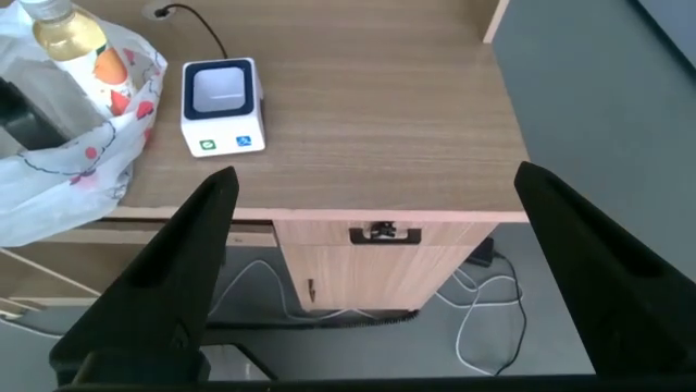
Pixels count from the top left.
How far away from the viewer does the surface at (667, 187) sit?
132.4 cm

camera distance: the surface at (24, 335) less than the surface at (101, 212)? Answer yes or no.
No

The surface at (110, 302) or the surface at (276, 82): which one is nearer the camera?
The surface at (110, 302)

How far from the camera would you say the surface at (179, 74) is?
54.9 cm

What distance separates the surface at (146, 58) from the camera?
48.9 cm

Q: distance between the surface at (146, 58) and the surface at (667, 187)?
171.1 cm

